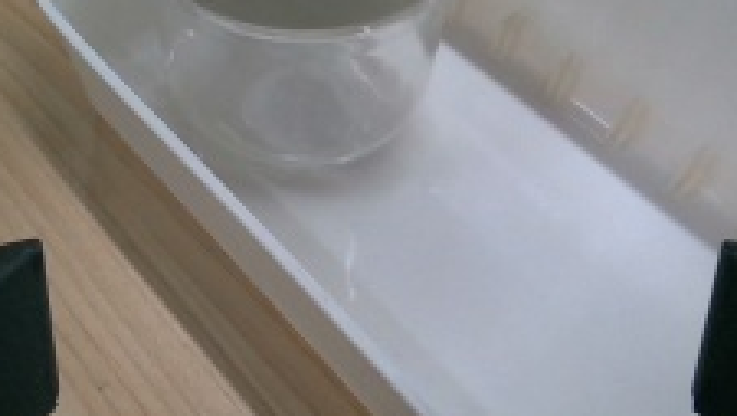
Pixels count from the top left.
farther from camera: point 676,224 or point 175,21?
point 676,224
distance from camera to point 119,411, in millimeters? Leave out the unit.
180
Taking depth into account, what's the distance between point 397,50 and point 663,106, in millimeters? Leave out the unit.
94
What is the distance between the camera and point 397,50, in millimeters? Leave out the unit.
179
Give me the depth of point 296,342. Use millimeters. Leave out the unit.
196
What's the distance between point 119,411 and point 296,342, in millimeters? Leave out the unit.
50
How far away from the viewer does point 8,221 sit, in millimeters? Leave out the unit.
208
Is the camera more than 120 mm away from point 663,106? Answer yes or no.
yes
